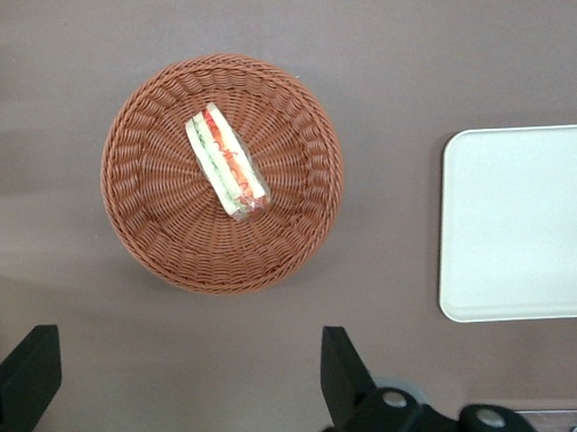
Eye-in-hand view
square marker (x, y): No square marker in this image
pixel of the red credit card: Not in view
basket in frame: Yes
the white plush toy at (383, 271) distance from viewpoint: No white plush toy visible
